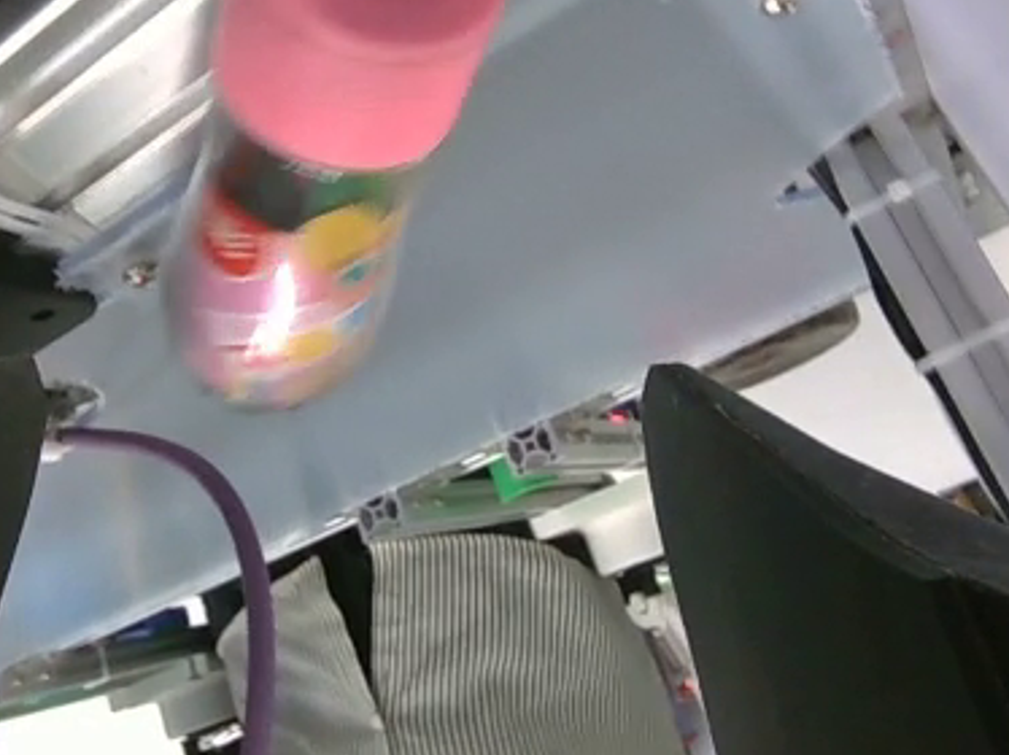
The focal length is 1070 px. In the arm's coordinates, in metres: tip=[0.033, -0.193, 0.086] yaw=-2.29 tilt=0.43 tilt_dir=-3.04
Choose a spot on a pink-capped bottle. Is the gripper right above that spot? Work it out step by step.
Pink-capped bottle: at (314, 125)
Where the gripper would land: (238, 82)
Gap right in the image ~ 0.010 m
Gap up in the image ~ -0.002 m
Image right, in the arm's axes = (cos(yaw), sin(yaw)) = (cos(-2.29), sin(-2.29)) = (-0.659, -0.752)
Image up, in the arm's axes = (-sin(yaw), cos(yaw)) = (0.752, -0.659)
Move = gap right * image right + gap up * image up = 0.010 * (-0.659, -0.752) + (-0.002) * (0.752, -0.659) = (-0.008, -0.006) m
New position = tip + move = (0.033, -0.193) + (-0.008, -0.006) = (0.025, -0.199) m
Length of the move = sqrt((-0.008)**2 + (-0.006)**2) = 0.010 m
Lined up (within 0.02 m)? 0.010 < 0.02, so yes
